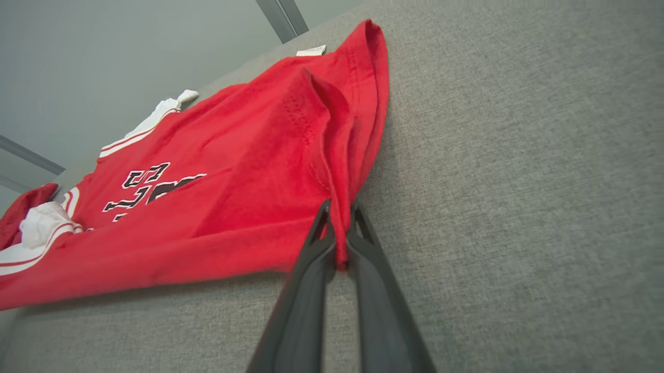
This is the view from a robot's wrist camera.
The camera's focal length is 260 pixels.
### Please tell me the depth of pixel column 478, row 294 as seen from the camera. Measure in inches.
4.0 in.

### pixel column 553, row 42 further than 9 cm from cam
Yes.

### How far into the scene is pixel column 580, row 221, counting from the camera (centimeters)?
9.9 cm.

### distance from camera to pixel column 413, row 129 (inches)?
5.9 in.

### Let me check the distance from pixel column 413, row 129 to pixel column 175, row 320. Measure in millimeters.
186 mm.

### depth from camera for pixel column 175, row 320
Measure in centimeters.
15.3 cm.

